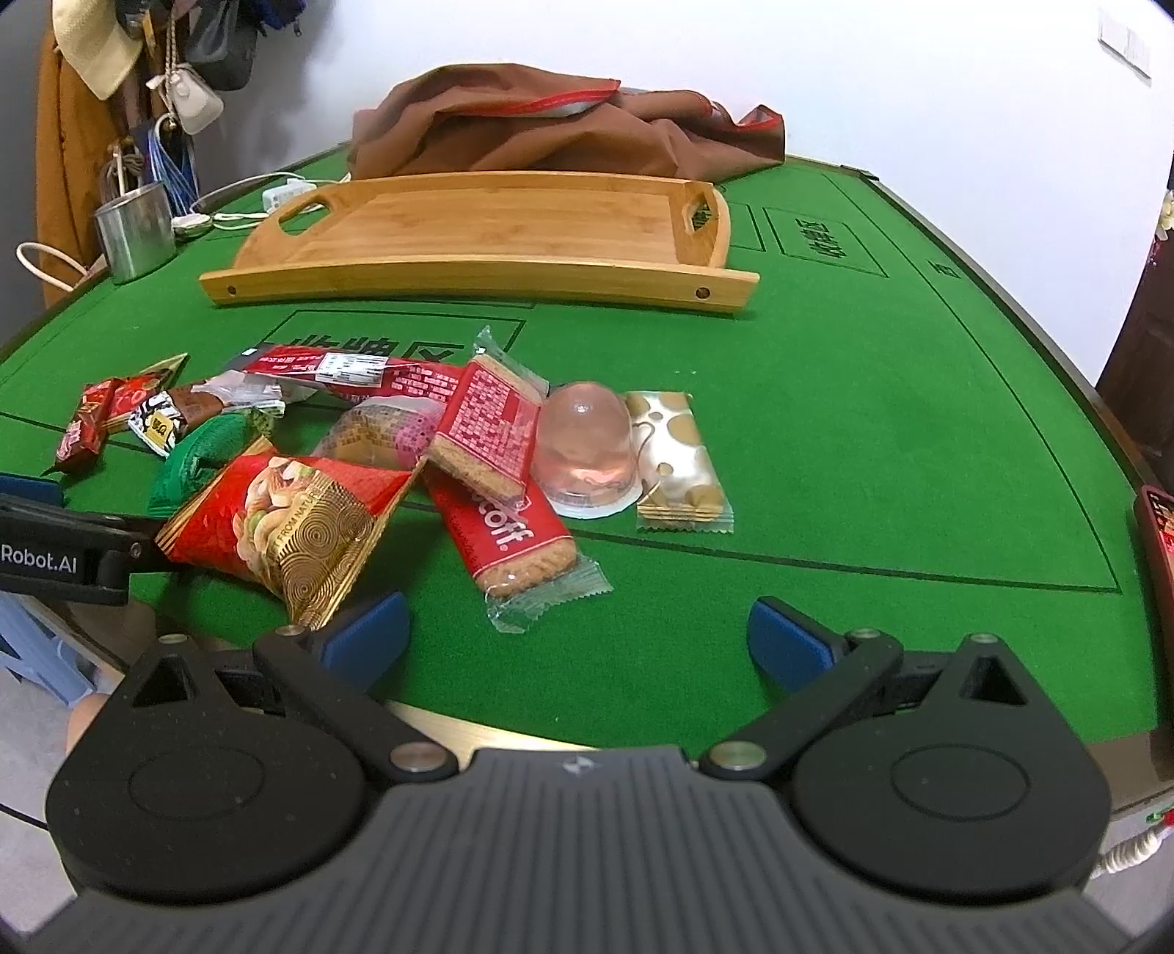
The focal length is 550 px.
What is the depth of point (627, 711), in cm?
13.7
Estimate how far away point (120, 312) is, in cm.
35.0
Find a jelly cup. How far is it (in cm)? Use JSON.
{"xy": [584, 448], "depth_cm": 18.4}
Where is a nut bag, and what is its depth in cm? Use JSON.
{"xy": [287, 522], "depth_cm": 13.4}
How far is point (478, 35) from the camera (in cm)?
74.9
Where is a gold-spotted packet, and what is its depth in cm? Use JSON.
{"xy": [676, 456], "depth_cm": 19.2}
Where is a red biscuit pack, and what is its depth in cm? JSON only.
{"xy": [507, 536], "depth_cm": 17.3}
